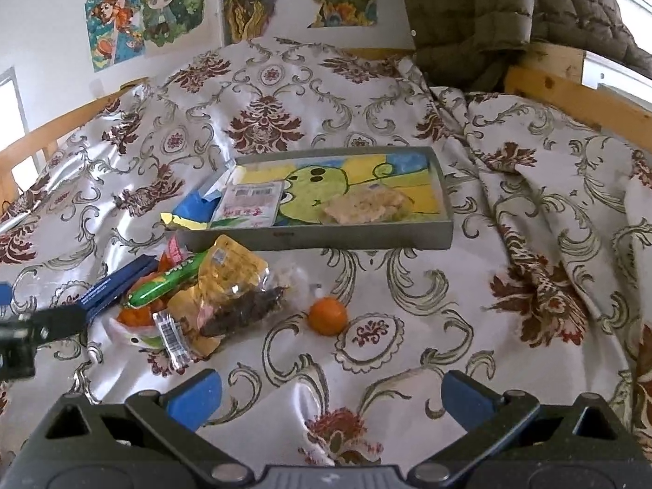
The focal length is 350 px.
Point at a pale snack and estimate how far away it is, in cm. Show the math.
Pixel: (374, 202)
Opposite edges: (320, 207), (409, 200)
Size in pixels = √((409 − 320)² + (207 − 200)²) = 89 px
Actual size ≈ 11.2 cm
Depth = focal length × actual size ÷ size in pixels = 350 × 11.2 ÷ 89 = 44.0 cm
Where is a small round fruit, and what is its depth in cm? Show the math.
Pixel: (328, 315)
Opposite edges: (311, 305), (345, 328)
Size in pixels = √((345 − 311)² + (328 − 305)²) = 41 px
Actual size ≈ 3.5 cm
Depth = focal length × actual size ÷ size in pixels = 350 × 3.5 ÷ 41 = 29.9 cm
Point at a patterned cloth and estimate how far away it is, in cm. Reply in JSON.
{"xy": [578, 273], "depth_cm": 27.8}
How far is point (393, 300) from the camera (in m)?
0.33
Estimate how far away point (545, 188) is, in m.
0.33
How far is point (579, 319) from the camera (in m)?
0.23
